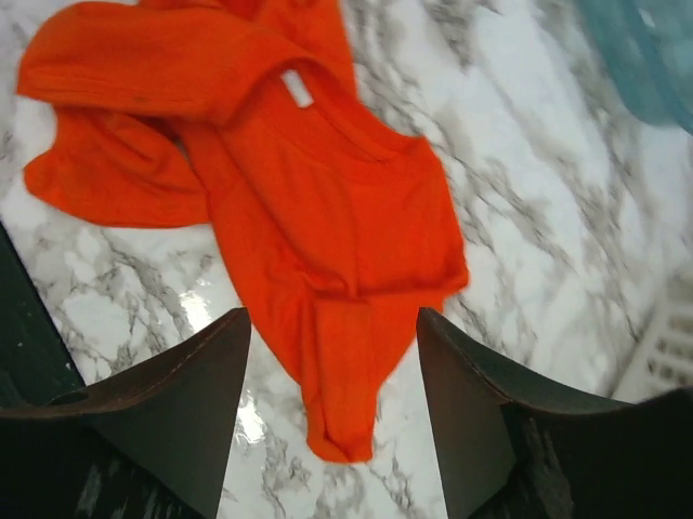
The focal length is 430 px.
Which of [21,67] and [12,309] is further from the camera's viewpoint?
[12,309]

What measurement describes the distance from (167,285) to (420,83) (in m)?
0.261

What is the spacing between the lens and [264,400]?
35.9 cm

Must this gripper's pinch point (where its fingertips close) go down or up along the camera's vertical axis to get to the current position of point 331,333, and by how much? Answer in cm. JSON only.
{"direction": "down", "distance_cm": 3.6}

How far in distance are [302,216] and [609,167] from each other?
0.286m

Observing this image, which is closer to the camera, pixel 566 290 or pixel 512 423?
pixel 512 423

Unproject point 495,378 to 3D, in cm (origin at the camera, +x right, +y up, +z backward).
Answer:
(2.9, -2.3, -8.5)

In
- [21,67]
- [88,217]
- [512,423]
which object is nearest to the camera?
[512,423]

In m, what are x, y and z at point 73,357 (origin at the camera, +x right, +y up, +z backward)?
(-0.216, -0.075, -0.328)

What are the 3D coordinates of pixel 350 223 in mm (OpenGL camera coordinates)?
(1, 29, -323)

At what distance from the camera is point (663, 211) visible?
1.315ft

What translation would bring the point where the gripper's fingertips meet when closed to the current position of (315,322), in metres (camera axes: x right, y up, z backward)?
(-0.020, -0.028, -0.182)

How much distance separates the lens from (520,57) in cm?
35.7

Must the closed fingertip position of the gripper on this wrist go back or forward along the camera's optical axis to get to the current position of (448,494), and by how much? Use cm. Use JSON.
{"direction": "back", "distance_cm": 4.0}

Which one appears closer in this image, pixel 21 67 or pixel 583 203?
pixel 21 67

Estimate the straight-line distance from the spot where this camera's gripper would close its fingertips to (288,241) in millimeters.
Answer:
187

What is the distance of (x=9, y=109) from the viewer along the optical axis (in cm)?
30.0

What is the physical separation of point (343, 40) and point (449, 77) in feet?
0.310

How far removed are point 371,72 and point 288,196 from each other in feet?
0.409

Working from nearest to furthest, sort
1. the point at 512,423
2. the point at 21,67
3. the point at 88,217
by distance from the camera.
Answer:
the point at 512,423
the point at 21,67
the point at 88,217

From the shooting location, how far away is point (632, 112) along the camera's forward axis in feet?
1.207

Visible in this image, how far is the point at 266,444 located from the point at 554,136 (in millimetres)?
369

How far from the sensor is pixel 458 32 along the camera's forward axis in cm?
34.6

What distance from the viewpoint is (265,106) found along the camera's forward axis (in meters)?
0.291

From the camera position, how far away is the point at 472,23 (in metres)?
0.347

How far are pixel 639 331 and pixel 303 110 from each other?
0.380 metres

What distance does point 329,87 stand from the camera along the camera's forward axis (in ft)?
1.022
